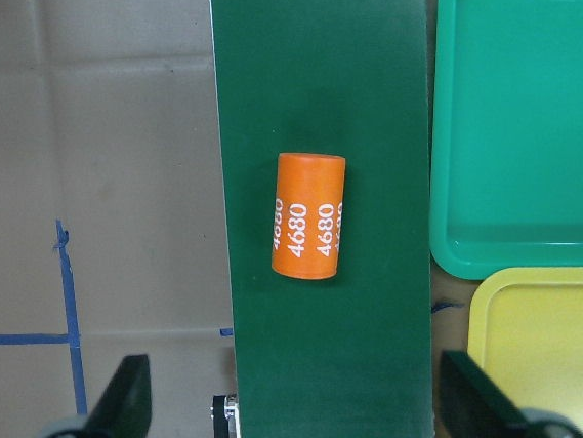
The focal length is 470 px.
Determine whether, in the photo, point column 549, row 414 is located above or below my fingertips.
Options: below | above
below
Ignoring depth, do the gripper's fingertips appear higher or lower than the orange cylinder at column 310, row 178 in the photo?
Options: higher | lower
lower
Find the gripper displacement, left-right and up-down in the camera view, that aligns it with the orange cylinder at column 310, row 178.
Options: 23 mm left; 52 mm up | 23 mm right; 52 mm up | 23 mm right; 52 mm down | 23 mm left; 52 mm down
23 mm right; 52 mm up
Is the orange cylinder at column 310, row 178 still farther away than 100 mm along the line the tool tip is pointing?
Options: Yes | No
Yes
